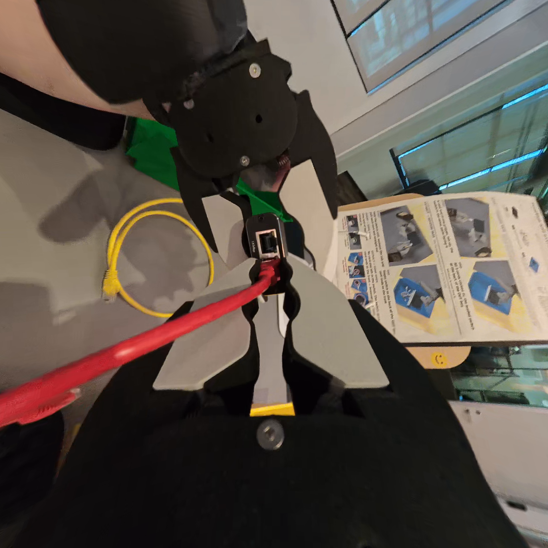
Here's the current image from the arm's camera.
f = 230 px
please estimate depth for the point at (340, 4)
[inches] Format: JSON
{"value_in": 84.0}
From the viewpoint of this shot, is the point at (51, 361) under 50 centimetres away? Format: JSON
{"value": true}
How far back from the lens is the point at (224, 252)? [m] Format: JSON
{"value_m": 0.169}
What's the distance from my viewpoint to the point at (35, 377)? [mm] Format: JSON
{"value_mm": 225}
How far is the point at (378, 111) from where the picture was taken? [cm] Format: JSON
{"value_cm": 298.8}
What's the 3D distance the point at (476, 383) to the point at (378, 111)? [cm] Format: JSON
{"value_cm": 395.5}
